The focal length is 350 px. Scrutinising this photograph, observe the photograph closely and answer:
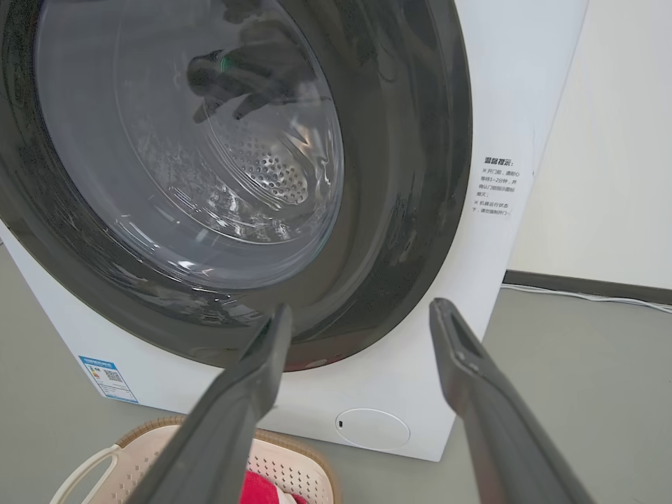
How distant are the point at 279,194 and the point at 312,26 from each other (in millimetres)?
172

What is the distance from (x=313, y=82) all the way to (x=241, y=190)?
0.153 meters

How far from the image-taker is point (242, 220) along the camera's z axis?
418 millimetres

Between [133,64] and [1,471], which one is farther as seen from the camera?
[1,471]

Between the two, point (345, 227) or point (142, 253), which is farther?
point (142, 253)

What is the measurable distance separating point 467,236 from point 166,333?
0.384 metres

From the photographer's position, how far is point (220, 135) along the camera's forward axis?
0.378 m

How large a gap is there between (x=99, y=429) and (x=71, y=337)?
0.184 meters

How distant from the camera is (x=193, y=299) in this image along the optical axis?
43.4 cm

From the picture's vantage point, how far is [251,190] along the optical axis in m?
0.399

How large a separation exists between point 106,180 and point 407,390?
461 millimetres

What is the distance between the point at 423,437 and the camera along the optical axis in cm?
51.2

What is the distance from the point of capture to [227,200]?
41.6 centimetres

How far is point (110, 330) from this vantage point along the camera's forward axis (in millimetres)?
541

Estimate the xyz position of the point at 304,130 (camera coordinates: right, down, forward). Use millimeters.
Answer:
(-30, -113, 334)

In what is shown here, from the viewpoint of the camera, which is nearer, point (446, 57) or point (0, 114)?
point (446, 57)

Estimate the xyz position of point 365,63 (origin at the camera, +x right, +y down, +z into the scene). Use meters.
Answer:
(0.021, -0.131, 0.248)

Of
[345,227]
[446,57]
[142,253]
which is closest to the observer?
[446,57]

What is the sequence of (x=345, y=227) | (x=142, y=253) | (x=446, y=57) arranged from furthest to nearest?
1. (x=142, y=253)
2. (x=345, y=227)
3. (x=446, y=57)

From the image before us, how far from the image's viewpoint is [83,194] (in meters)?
0.419

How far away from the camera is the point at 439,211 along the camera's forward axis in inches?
10.69

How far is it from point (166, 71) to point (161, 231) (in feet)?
0.592

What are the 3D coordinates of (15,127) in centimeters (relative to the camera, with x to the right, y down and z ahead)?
(-33.3, -12.9, 37.2)
